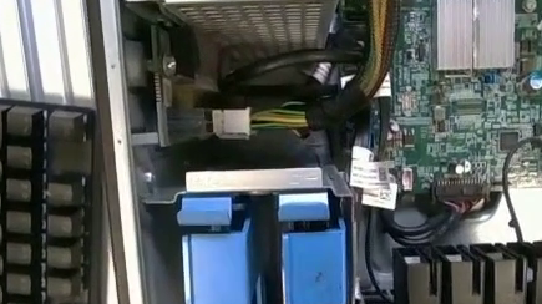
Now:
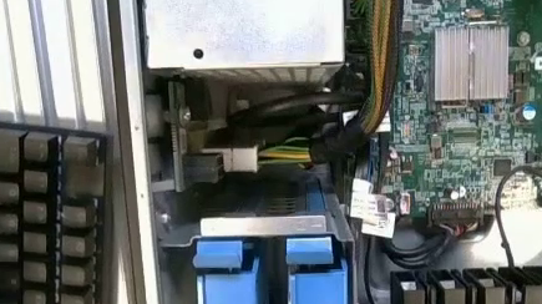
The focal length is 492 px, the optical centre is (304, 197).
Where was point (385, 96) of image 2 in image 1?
[386, 54]
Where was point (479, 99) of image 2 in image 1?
[483, 68]
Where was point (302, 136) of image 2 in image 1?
[298, 101]
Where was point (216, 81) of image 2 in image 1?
[205, 35]
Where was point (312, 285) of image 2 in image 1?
[307, 246]
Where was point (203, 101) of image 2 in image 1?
[191, 55]
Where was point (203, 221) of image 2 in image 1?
[188, 175]
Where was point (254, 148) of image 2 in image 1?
[247, 110]
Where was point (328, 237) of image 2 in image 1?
[324, 192]
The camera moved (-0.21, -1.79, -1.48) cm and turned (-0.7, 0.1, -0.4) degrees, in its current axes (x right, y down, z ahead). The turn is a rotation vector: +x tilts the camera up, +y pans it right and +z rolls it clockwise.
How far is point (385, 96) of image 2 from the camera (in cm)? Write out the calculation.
In image 1: (386, 54)
Lens distortion: small
Corrected for the turn = (386, 54) rotated by (0.7, -0.1, 0.4) degrees = (386, 48)
Parallax in y = 48 − 96 = -48 px
Pixels from centre = 48 − 197 = -149 px
Depth = (focal length × move down − pixels from centre × move ahead) / parallax = (492 × (-1.79) − (-149) × (-1.48)) / (-48) = (-880.68 − 220.52) / (-48) = -1101.2 / (-48) = 22.9 cm
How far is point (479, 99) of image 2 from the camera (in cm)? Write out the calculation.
In image 1: (483, 68)
Lens distortion: small
Corrected for the turn = (483, 68) rotated by (0.7, -0.1, 0.4) degrees = (484, 63)
Parallax in y = 63 − 99 = -36 px
Pixels from centre = 63 − 197 = -134 px
Depth = (focal length × move down − pixels from centre × move ahead) / parallax = (492 × (-1.79) − (-134) × (-1.48)) / (-36) = (-880.68 − 198.32) / (-36) = -1079 / (-36) = 30.0 cm
